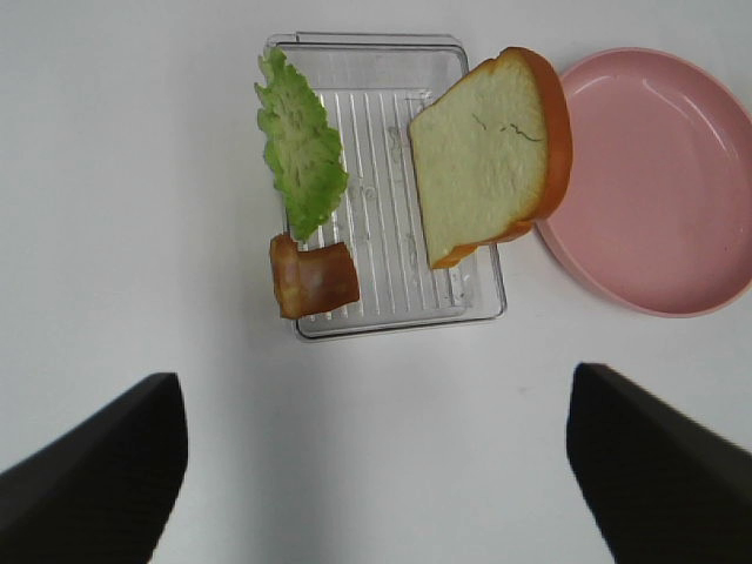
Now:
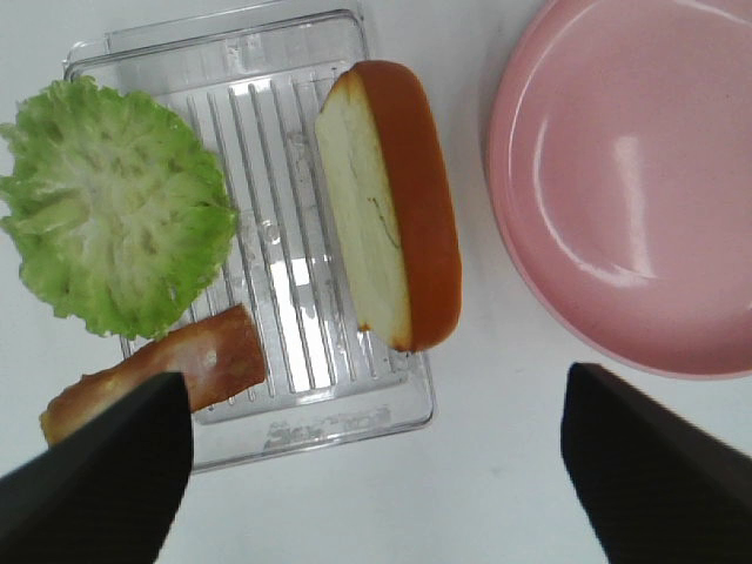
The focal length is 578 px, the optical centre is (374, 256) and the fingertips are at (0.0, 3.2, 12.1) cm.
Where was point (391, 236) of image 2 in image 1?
[531, 137]
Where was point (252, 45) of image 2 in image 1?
[384, 60]
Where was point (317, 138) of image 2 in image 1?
[412, 131]
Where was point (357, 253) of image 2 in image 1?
[462, 188]
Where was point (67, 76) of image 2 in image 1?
[272, 49]
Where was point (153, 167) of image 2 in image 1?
[304, 128]
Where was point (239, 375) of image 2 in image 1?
[341, 293]
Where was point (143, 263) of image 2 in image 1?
[295, 190]
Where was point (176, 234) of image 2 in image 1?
[310, 179]
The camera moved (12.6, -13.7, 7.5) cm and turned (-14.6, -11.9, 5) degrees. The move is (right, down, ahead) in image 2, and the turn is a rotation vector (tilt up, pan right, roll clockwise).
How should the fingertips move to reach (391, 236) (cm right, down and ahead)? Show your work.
Same point in image 1: (531, 137)
Lens distortion: small
Without the rotation = (531, 137) rotated by (14.6, 11.9, -5) degrees = (673, -70)
Disparity in y = -70 − 236 = -306 px
Pixels from centre = -70 − 256 = -326 px
Depth = (focal length × move down − pixels from centre × move ahead) / disparity = (578 × (-13.7) − (-326) × 7.5) / (-306) = (-7918.6 − (-2445)) / (-306) = -5473.6 / (-306) = 17.9 cm
Right of the camera = (x − centre x) × depth / focal length = (391 − 374) × 17.9 / 578 = 0.5 cm
Down from the camera = (y − centre y) × depth / focal length = (236 − 256) × 17.9 / 578 = -0.6 cm
Offset = (right, down, depth) − fingertips = (0.5, -0.6, 17.9) − (0.0, 3.2, 12.1) = (0.5, -3.8, 5.8) cm
Would the fingertips close on that exact spot? no
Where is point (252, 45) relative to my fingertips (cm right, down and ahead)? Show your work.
Same point in image 1: (384, 60)
Lens distortion: small
Without the rotation = (384, 60) rotated by (14.6, 11.9, -5) degrees = (489, -138)
Disparity in x = 489 − 252 = 237 px
Pixels from centre = 489 − 374 = 115 px
Depth = (focal length × move right − pixels from centre × move ahead) / disparity = (578 × 12.6 − 115 × 7.5) / 237 = (7282.8 − 862.5) / 237 = 6420.3 / 237 = 27.1 cm
Right of the camera = (x − centre x) × depth / focal length = (252 − 374) × 27.1 / 578 = -5.7 cm
Down from the camera = (y − centre y) × depth / focal length = (45 − 256) × 27.1 / 578 = -9.9 cm
Offset = (right, down, depth) − fingertips = (-5.7, -9.9, 27.1) − (0.0, 3.2, 12.1) = (-5.7, -13.1, 15.0) cm
Would the fingertips close on that exact spot? no
